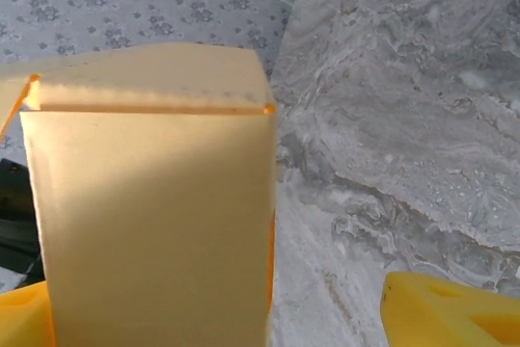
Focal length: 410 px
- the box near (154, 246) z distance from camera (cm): 6.9
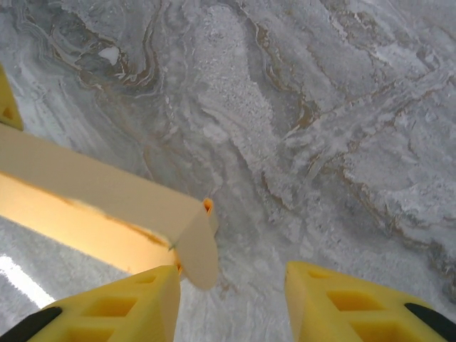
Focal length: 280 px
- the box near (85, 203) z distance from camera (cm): 11.3
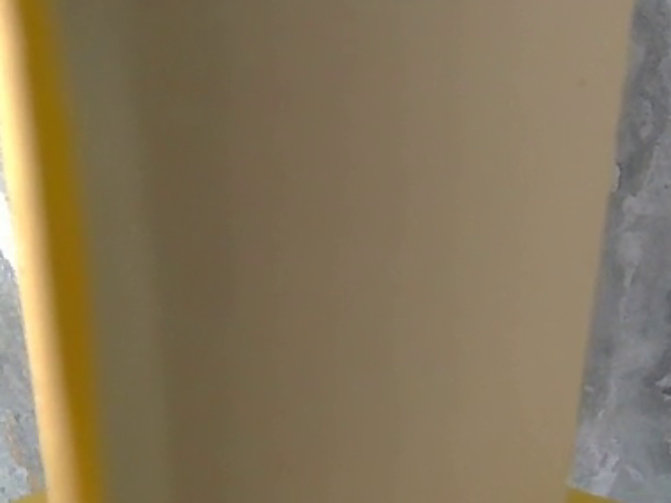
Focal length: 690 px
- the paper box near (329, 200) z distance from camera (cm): 4.5
